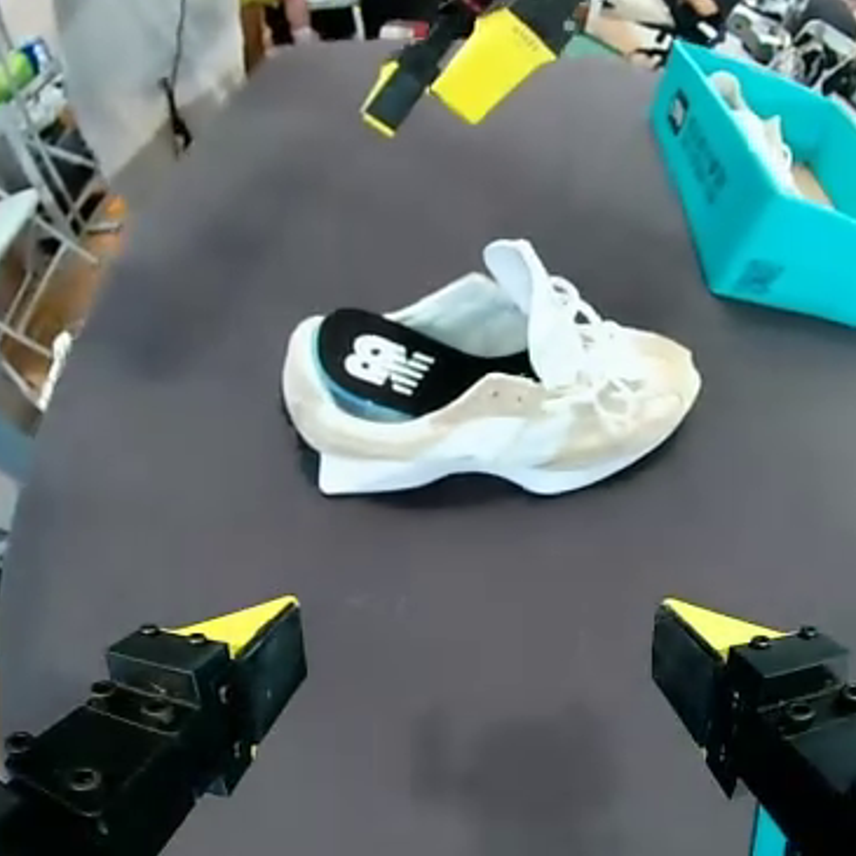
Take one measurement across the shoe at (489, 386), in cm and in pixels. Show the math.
True size ≈ 14.8 cm
Endpoints: (448, 285), (534, 493)
Size in pixels = √((534 - 448)² + (493 - 285)²) = 225 px
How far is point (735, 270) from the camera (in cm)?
41.1
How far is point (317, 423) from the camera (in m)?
0.27
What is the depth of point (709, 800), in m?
0.25
